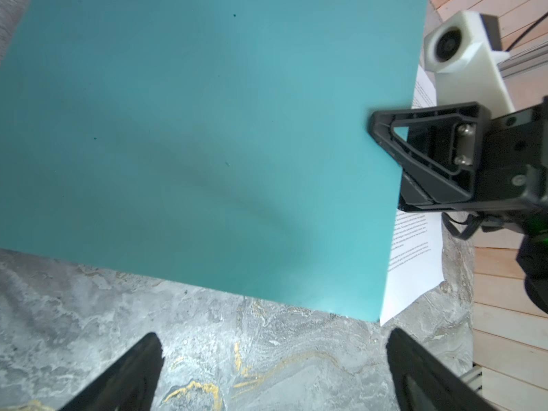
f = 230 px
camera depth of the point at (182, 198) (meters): 0.11
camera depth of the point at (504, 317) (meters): 0.55
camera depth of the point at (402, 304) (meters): 0.36
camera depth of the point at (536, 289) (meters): 0.19
